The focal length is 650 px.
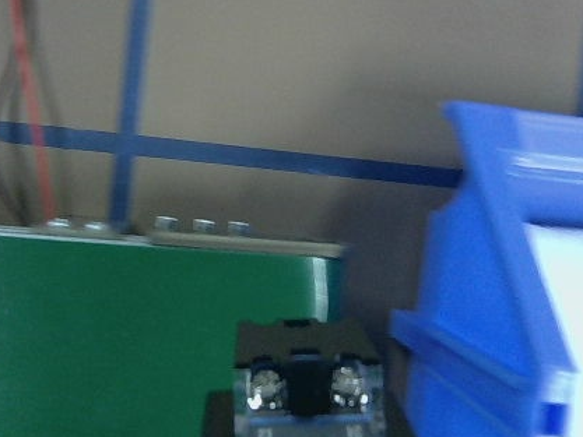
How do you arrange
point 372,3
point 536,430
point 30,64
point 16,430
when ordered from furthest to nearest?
point 372,3 → point 30,64 → point 16,430 → point 536,430

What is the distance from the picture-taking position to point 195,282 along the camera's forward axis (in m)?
0.25

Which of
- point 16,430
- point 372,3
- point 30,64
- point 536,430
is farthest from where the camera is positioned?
point 372,3

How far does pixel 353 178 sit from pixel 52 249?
0.15 metres

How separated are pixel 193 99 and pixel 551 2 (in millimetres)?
193

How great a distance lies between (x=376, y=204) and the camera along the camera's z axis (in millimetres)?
334

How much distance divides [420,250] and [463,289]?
0.205 feet

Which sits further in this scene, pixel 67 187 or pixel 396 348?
pixel 396 348

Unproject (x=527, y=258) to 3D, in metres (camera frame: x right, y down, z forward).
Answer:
(0.083, 0.014, 0.234)

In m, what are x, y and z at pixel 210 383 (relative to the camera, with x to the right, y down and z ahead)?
(-0.031, 0.064, 0.252)

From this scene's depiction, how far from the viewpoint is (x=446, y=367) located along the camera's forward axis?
0.27 m

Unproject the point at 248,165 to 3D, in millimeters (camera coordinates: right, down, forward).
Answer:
(-21, -26, 320)

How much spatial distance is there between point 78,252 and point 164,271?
0.106 ft

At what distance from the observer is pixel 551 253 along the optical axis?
1.057ft

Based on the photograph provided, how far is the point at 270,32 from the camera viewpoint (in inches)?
12.51

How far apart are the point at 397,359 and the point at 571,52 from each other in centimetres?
18.5

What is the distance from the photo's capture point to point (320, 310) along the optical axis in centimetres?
25.8

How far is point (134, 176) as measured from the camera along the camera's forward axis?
12.24 inches

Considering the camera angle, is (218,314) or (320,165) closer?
(218,314)

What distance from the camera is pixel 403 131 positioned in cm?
33.4

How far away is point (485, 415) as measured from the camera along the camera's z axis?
23.6 centimetres

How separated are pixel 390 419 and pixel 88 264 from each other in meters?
0.15

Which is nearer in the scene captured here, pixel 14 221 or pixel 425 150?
pixel 14 221
